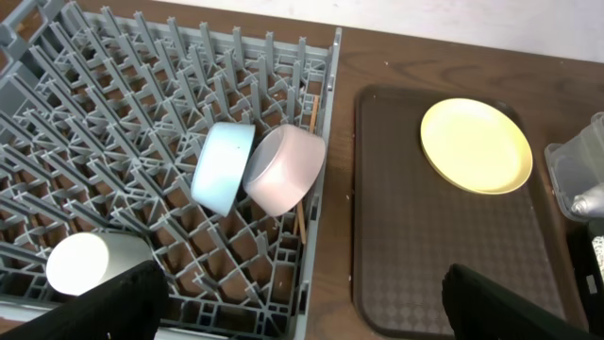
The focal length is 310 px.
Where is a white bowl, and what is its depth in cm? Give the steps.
Pixel: (227, 145)
Opposite edges: (208, 207), (234, 123)
Size in the image = sqrt((234 - 208)^2 + (207 - 123)^2) = 88 px
True size ≈ 9.9 cm
Distance from the camera = focal length * true size / size in the image = 310 * 9.9 / 88 = 34.9 cm
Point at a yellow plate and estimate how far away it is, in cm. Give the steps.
Pixel: (477, 149)
Opposite edges: (423, 120), (530, 174)
Size in the image = sqrt((530 - 423)^2 + (174 - 120)^2) = 120 px
True size ≈ 18.4 cm
Distance from the camera = focal length * true size / size in the image = 310 * 18.4 / 120 = 47.5 cm
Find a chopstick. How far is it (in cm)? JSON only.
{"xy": [303, 237], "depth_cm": 33.2}
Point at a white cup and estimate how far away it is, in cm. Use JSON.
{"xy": [91, 258], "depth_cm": 29.5}
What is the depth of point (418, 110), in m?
0.548
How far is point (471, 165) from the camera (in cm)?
49.7
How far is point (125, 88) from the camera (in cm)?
47.1
